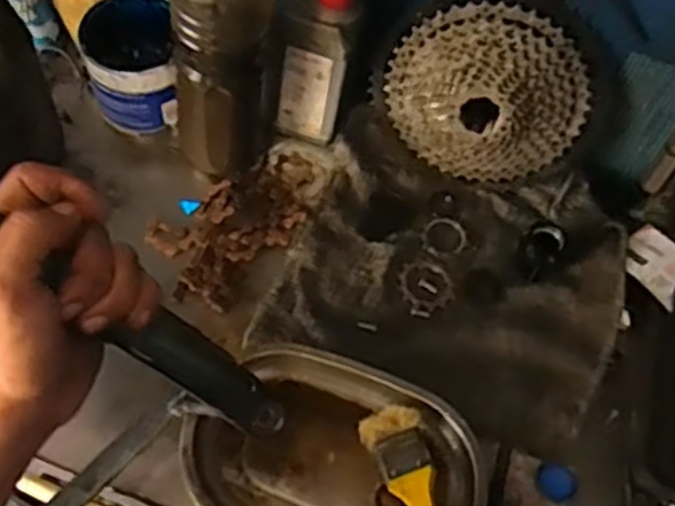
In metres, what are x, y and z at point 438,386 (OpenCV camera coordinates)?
(0.081, 0.108, 0.654)

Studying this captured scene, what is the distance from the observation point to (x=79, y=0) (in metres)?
0.707

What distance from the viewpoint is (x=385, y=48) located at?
2.256ft

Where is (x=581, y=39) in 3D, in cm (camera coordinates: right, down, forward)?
(19.0, -16.7, 63.8)

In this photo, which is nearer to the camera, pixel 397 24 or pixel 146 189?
pixel 397 24

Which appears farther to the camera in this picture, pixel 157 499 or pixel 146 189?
pixel 146 189

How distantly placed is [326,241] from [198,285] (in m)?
0.120

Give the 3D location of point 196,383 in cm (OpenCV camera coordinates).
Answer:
(-8.0, 7.3, 44.7)

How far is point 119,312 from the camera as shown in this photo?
39.5 centimetres

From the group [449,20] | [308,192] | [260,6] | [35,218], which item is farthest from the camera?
[308,192]

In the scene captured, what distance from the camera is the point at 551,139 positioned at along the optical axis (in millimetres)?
690

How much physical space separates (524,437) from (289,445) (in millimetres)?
185

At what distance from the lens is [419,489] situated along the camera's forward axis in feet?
1.903

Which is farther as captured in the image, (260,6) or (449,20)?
(449,20)

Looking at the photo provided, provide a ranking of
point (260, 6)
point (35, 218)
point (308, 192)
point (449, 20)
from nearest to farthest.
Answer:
point (35, 218), point (260, 6), point (449, 20), point (308, 192)

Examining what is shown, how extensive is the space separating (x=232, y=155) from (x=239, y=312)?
5.62 inches

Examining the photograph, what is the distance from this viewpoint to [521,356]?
673 mm

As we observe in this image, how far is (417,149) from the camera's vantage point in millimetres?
729

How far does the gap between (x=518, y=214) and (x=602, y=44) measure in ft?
0.551

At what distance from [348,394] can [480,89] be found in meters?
0.266

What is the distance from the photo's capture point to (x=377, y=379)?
63.2 cm

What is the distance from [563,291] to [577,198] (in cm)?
8.9

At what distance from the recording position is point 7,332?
0.349 meters
